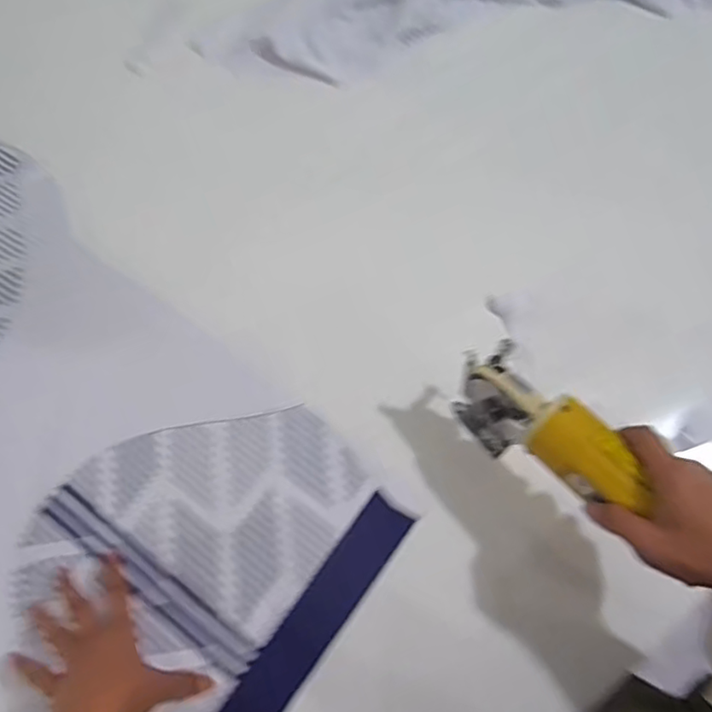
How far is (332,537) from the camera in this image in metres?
0.618

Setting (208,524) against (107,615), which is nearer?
(107,615)

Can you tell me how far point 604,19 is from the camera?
0.847 meters

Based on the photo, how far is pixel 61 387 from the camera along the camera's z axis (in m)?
0.690

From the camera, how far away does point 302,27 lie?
0.792m

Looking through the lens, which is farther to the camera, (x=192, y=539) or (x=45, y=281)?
(x=45, y=281)

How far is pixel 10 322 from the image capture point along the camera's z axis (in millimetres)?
697

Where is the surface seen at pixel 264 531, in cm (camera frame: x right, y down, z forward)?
(-8.9, 17.0, 62.0)

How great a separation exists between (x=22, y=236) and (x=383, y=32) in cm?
51.3

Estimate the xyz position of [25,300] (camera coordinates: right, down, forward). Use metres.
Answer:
(-0.366, -0.062, 0.707)

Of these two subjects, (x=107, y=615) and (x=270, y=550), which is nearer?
(x=107, y=615)

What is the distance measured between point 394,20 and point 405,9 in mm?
18

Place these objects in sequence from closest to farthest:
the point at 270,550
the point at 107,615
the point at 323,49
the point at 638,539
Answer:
1. the point at 638,539
2. the point at 107,615
3. the point at 270,550
4. the point at 323,49

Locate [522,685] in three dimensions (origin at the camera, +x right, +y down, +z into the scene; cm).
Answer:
(14.7, 29.2, 56.7)

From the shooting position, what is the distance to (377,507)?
0.626 m

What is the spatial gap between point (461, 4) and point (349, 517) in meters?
0.668

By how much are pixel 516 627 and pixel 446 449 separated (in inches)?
6.87

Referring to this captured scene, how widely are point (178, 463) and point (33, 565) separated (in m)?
0.159

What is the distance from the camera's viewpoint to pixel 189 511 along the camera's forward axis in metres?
0.624

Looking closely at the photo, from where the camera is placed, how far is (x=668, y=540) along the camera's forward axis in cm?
45.0

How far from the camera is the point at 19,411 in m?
0.672

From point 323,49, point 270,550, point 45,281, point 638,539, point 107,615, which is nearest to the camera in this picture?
point 638,539

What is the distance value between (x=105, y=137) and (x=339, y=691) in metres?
0.682
